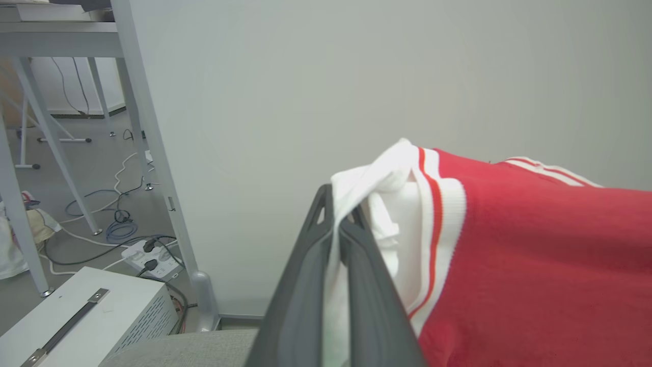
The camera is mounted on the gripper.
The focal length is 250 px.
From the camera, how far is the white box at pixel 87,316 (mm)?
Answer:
533 millimeters
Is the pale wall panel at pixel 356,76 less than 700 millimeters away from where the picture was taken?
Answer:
yes
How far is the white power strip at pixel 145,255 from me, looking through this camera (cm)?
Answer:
88.8 centimeters
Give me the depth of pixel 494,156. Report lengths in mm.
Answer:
425 millimeters
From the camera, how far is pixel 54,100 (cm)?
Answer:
196.9 centimeters
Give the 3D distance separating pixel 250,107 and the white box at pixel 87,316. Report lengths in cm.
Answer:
61.8 centimeters
